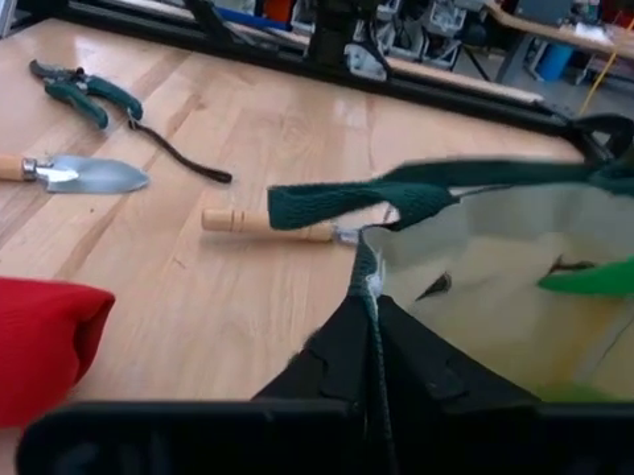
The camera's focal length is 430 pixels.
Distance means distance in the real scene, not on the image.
**So how far is the point at column 474, row 379 from the point at column 522, row 104?**
65.8cm

**Which of the point at column 609, row 33 and the point at column 165, row 259 is at the front, depth-wise?**
the point at column 165, row 259

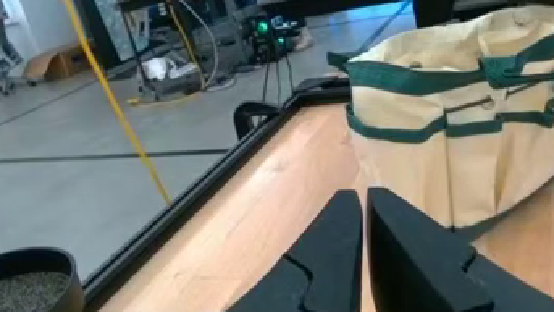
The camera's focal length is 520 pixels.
**So how far is the point at column 0, row 154 from the point at column 244, row 89?**
186.7cm

**Which of the point at column 46, row 189 and the point at column 225, row 29 is at the front, depth-wise?**
the point at column 46, row 189

